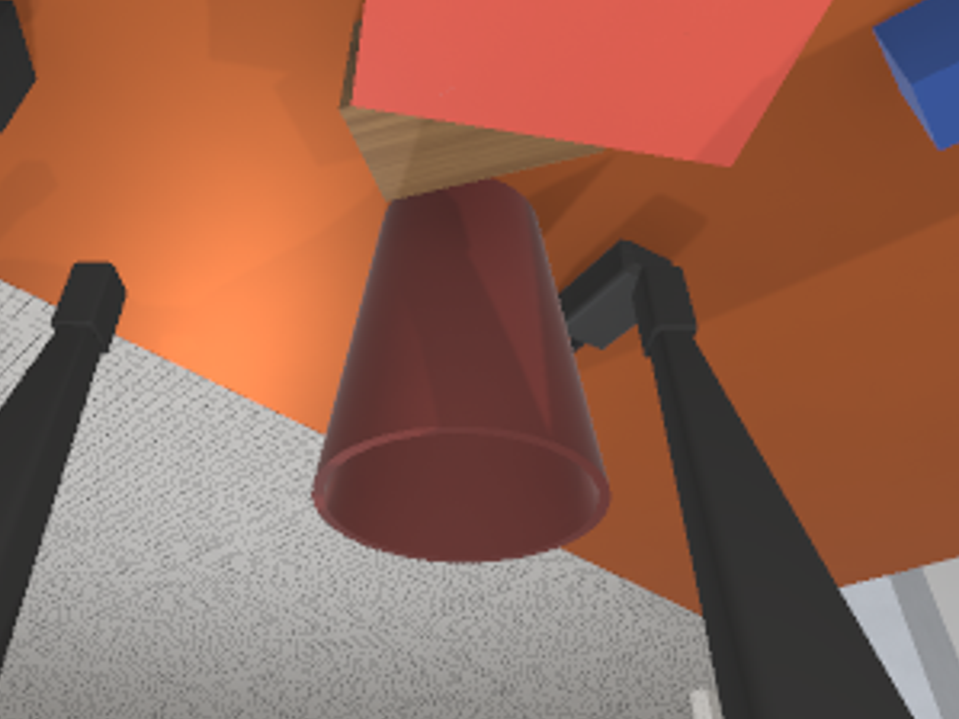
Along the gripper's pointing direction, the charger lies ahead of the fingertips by 6.5 cm.
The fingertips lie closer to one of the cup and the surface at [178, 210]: the cup.
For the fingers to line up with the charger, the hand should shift 6.9 cm to the right.
